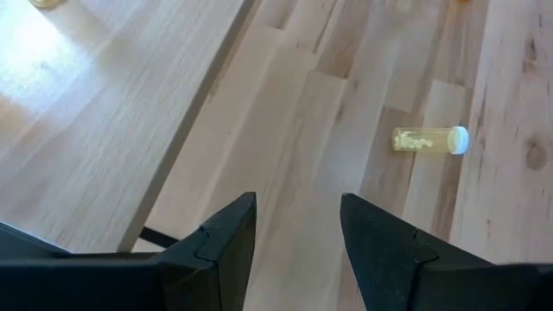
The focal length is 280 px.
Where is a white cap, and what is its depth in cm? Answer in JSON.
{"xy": [460, 137], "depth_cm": 26.3}
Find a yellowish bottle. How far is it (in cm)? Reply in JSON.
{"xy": [435, 139], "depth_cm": 28.0}
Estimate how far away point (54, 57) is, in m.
0.16
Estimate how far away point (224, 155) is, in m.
0.29
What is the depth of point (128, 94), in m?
0.15
